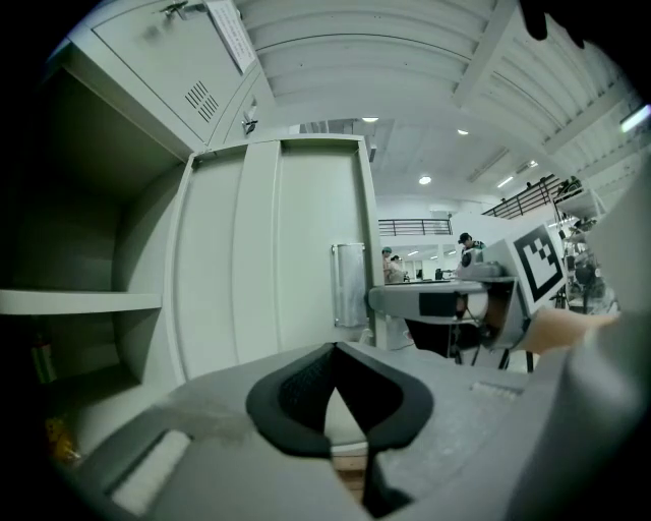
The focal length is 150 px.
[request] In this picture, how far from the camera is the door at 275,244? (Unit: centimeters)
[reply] 16.7 centimeters
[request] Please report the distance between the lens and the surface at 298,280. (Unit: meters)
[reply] 0.169 meters
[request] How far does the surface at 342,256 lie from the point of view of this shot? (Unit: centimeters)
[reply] 17.0 centimeters
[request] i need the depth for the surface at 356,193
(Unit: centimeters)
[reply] 18.2 centimeters
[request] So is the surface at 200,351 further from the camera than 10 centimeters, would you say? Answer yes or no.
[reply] yes
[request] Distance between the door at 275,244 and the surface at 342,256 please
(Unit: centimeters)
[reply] 7.7 centimeters
